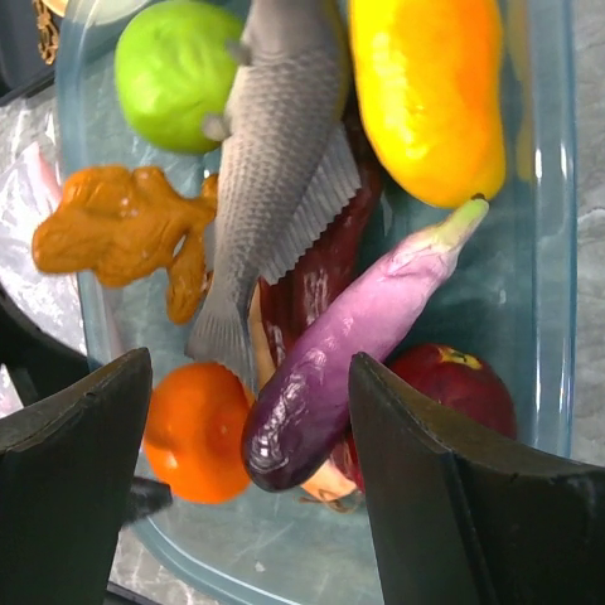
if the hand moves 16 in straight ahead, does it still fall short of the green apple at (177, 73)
nope

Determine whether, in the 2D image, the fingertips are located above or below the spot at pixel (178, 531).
above

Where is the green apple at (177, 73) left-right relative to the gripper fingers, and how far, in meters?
0.04 left

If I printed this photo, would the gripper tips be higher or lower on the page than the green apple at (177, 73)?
lower

